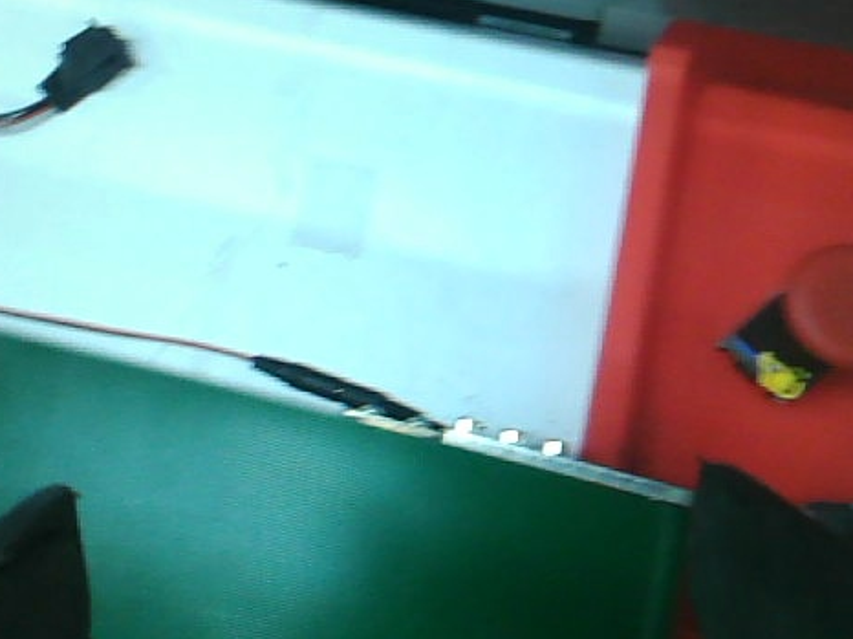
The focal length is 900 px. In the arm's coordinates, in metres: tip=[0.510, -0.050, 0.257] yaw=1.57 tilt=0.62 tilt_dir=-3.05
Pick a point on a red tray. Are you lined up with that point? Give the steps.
Red tray: at (780, 151)
Going straight down, the gripper lands at: (436, 539)
Gap right in the picture: about 0.138 m
Gap up in the picture: about 0.144 m
Picture right, in the arm's axes = (cos(yaw), sin(yaw)) = (cos(1.57), sin(1.57)) = (0.001, 1.000)
Picture up, in the arm's axes = (-sin(yaw), cos(yaw)) = (-1.000, 0.001)
Move = gap right * picture right + gap up * picture up = 0.138 * (0.001, 1.000) + 0.144 * (-1.000, 0.001) = (-0.144, 0.138) m
New position = tip + move = (0.510, -0.050) + (-0.144, 0.138) = (0.366, 0.088) m
Distance to move = sqrt((-0.144)^2 + 0.138^2) = 0.199 m
Lined up (within 0.02 m)? 0.199 >= 0.02, so no
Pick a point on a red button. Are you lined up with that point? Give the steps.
Red button: at (850, 301)
Going straight down, the gripper lands at: (436, 539)
Gap right in the picture: about 0.125 m
Gap up in the picture: about 0.066 m
Picture right, in the arm's axes = (cos(yaw), sin(yaw)) = (cos(1.57), sin(1.57)) = (0.001, 1.000)
Picture up, in the arm's axes = (-sin(yaw), cos(yaw)) = (-1.000, 0.001)
Move = gap right * picture right + gap up * picture up = 0.125 * (0.001, 1.000) + 0.066 * (-1.000, 0.001) = (-0.066, 0.125) m
New position = tip + move = (0.510, -0.050) + (-0.066, 0.125) = (0.444, 0.075) m
Distance to move = sqrt((-0.066)^2 + 0.125^2) = 0.141 m
Lined up (within 0.02 m)? 0.141 >= 0.02, so no
